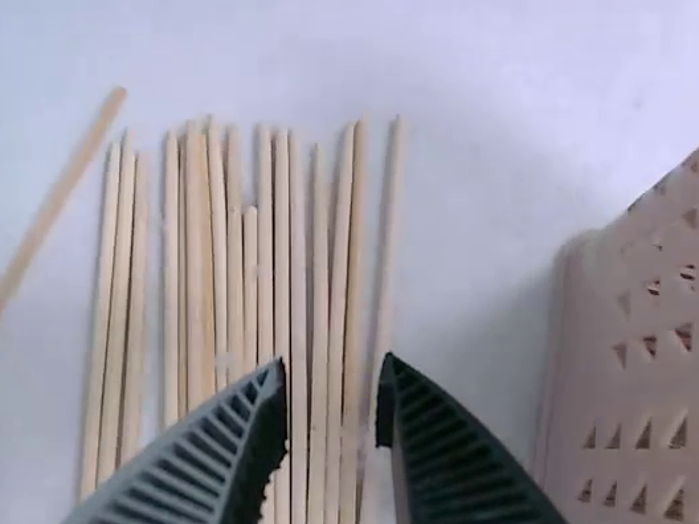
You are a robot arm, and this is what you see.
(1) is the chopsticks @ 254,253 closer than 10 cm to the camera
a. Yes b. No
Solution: b
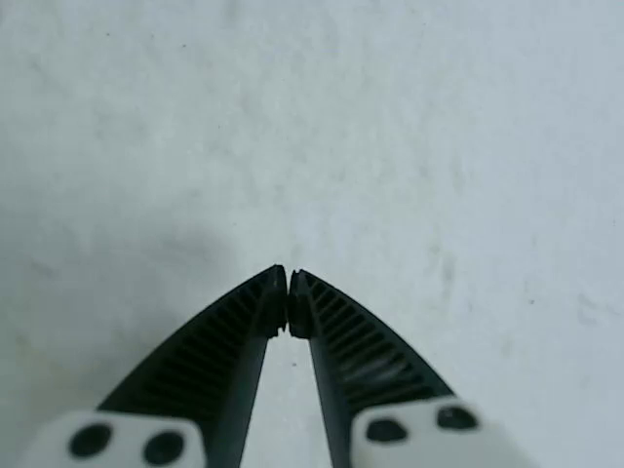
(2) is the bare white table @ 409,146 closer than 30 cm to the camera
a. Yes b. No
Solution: a
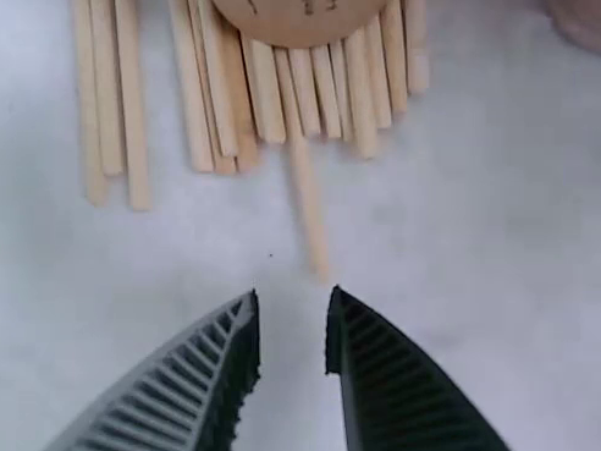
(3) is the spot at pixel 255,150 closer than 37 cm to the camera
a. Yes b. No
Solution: a
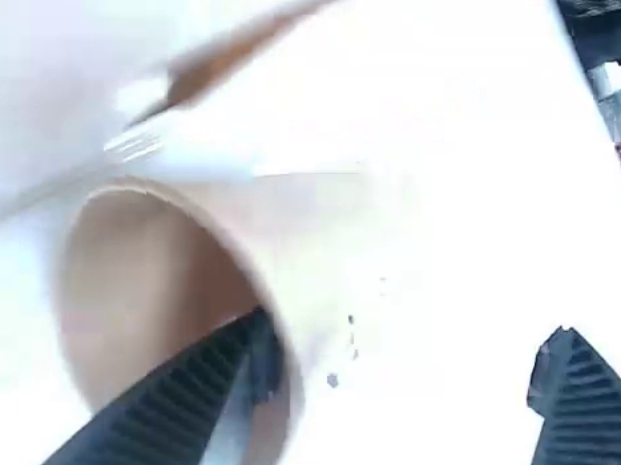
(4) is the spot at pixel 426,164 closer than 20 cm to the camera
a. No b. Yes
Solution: a
